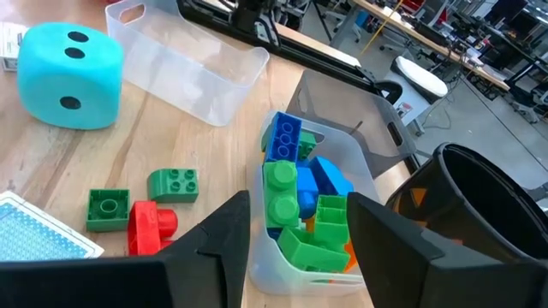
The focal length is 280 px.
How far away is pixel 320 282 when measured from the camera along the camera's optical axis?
24.8 cm

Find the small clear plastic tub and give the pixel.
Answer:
[343,146]

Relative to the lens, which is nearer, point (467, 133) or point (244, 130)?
point (244, 130)

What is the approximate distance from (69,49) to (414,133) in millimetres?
3059

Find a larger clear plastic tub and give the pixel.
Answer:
[185,55]

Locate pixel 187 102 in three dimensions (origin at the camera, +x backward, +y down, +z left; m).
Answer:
(-0.375, -0.074, 0.119)

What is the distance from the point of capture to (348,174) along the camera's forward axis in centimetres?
37.0

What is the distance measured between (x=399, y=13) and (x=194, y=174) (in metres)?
2.486

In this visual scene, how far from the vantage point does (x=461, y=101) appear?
13.624 feet

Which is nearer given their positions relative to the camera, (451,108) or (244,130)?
(244,130)

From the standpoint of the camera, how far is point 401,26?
80.19 inches

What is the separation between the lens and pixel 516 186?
0.380 m

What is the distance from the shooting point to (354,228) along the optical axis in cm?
9.6

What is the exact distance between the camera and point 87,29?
0.934 feet

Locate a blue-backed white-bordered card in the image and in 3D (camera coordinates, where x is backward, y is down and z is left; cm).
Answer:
[39, 227], at (-21.2, 5.4, 18.2)

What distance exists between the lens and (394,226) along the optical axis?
75 millimetres

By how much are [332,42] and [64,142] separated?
8.668ft

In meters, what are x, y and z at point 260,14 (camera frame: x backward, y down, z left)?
(-0.600, -0.309, 0.031)

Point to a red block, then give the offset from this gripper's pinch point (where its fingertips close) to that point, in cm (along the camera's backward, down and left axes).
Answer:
(154, 227), offset (-12.5, 4.1, 11.3)

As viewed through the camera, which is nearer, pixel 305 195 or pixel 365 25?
pixel 305 195

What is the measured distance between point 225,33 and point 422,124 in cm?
298.8
